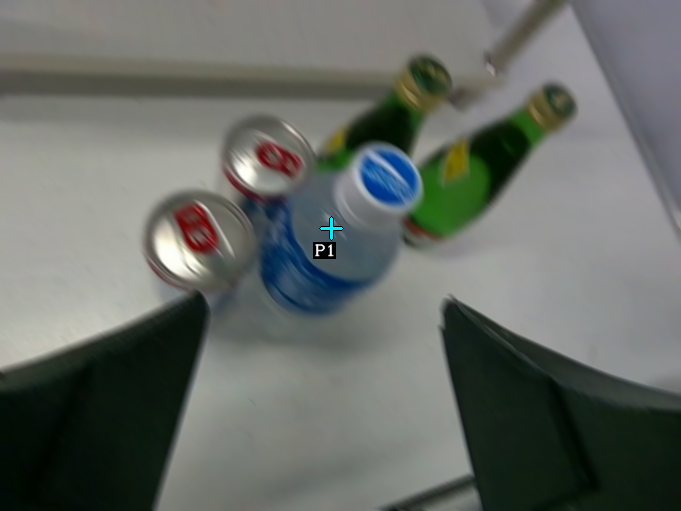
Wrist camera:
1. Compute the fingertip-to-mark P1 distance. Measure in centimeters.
4.1
